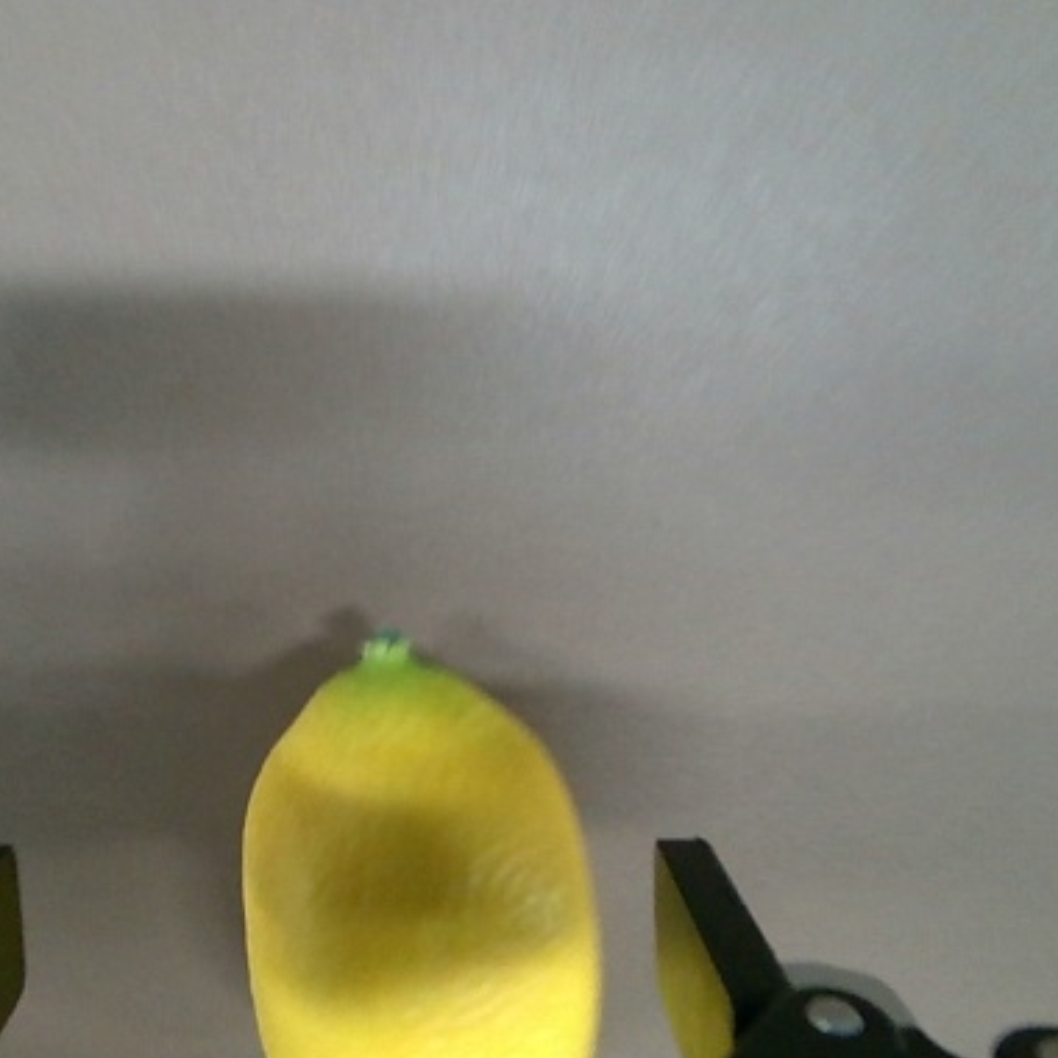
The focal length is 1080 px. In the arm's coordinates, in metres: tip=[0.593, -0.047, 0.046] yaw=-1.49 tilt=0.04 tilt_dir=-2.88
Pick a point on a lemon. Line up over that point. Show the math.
Lemon: at (419, 897)
Spot straight below the gripper: (339, 855)
Offset right in the picture: about 0.012 m
Offset up in the picture: about -0.001 m
Picture right, in the arm's axes = (cos(yaw), sin(yaw)) = (cos(-1.49), sin(-1.49)) = (0.081, -0.997)
Picture up, in the arm's axes = (-sin(yaw), cos(yaw)) = (0.997, 0.081)
Move = offset right * picture right + offset up * picture up = 0.012 * (0.081, -0.997) + (-0.001) * (0.997, 0.081) = (0.000, -0.012) m
Target = tip + move = (0.593, -0.047) + (0.000, -0.012) = (0.593, -0.059) m
Distance to move = sqrt(0.000^2 + (-0.012)^2) = 0.012 m
Lined up before the move (within 0.02 m)? 0.012 < 0.02, so yes
